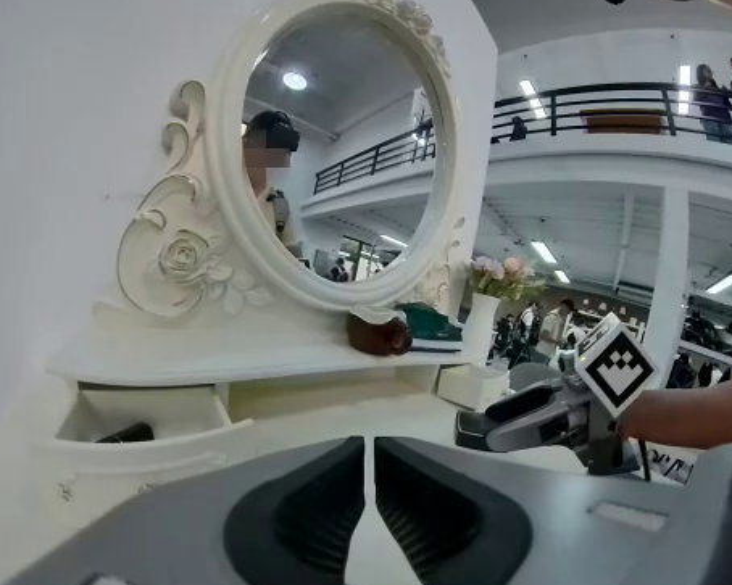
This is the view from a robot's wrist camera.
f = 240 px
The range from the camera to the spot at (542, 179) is 2071 mm.
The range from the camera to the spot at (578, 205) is 2288 mm.
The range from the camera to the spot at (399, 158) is 3818 mm.
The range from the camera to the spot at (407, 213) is 4146 mm.
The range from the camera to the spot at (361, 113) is 4048 mm.
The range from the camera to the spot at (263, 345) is 311 mm.
